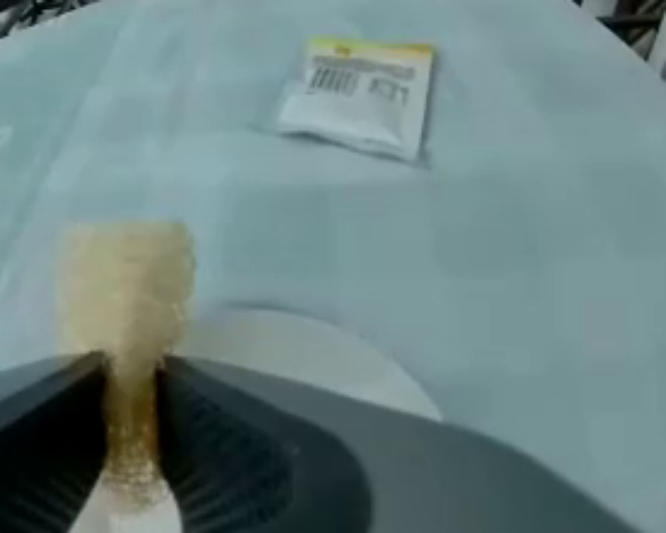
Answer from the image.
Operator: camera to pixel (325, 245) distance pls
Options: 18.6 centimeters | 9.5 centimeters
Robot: 18.6 centimeters
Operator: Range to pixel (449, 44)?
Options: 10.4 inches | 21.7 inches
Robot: 10.4 inches
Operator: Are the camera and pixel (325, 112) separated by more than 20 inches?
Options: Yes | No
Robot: No
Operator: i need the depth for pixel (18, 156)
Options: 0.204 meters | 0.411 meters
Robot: 0.204 meters
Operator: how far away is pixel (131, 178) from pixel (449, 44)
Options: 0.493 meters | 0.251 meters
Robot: 0.251 meters
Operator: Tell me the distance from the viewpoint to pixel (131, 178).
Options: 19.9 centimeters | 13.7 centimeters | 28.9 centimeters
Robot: 19.9 centimeters
